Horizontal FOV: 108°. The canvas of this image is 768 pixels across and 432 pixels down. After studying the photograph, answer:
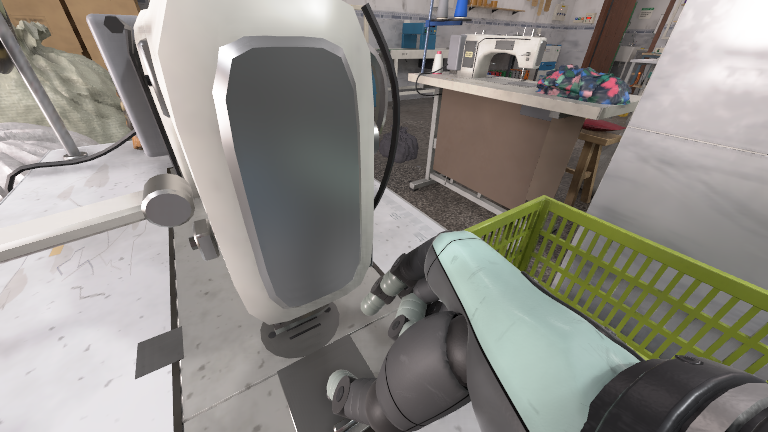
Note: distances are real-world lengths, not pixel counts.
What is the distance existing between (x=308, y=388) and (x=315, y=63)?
0.185 meters

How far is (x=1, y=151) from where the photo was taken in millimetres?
1041

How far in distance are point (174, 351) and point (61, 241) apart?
14.4 cm

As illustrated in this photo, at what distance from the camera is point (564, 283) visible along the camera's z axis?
0.989 m

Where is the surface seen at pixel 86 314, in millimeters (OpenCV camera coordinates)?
(-235, 78, 224)

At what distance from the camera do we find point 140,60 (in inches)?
11.99

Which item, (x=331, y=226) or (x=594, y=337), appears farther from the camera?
(x=331, y=226)

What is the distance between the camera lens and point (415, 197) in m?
1.990

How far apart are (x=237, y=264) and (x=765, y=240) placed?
3.201 ft

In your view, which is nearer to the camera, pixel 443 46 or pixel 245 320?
pixel 245 320

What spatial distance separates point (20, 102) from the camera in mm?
1453

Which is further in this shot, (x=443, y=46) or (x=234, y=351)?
(x=443, y=46)

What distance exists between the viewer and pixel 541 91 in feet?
3.982

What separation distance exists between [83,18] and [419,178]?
3139 mm

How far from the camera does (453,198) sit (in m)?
1.991

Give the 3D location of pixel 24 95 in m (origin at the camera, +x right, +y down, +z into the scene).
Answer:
(-1.847, -0.619, 1.459)

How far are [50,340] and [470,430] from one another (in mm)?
295

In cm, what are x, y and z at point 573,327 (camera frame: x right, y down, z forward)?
(4.8, 2.8, 7.2)

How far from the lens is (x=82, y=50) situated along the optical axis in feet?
8.119

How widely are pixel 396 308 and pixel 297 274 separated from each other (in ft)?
0.458

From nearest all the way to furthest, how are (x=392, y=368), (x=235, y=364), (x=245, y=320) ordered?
(x=392, y=368)
(x=235, y=364)
(x=245, y=320)

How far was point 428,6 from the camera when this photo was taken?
4.488 m

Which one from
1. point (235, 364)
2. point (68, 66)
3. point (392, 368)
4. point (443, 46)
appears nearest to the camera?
point (392, 368)
